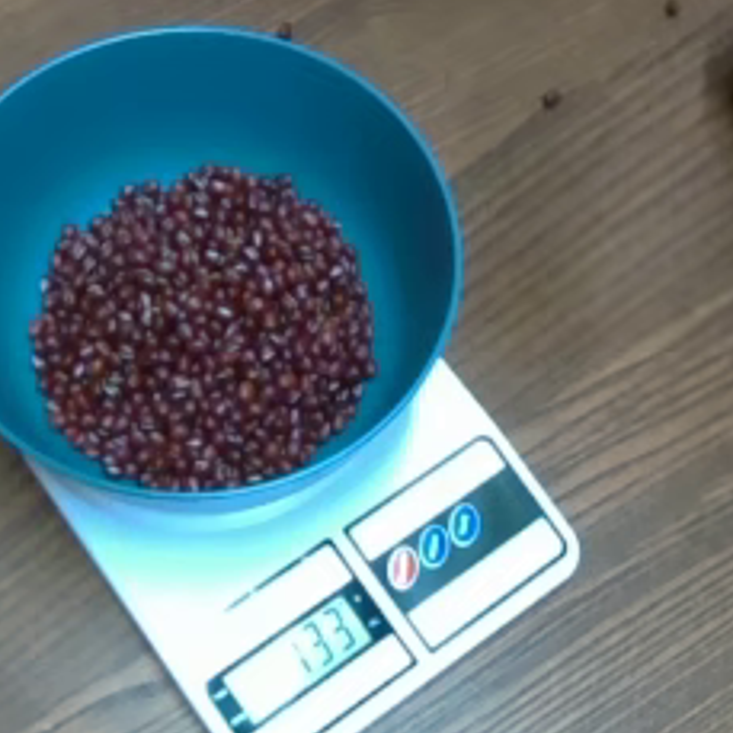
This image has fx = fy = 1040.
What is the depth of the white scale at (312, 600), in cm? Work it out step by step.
Actual size ≈ 15.1 cm
Edge pixels: (148, 639), (478, 407)
Apparent size = √((478 - 148)² + (639 - 407)²) = 403 px
Depth = focal length × actual size / apparent size = 1040 × 15.1 / 403 = 39.0 cm
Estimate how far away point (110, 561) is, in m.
0.374
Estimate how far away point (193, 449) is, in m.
0.358
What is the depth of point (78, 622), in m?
0.387
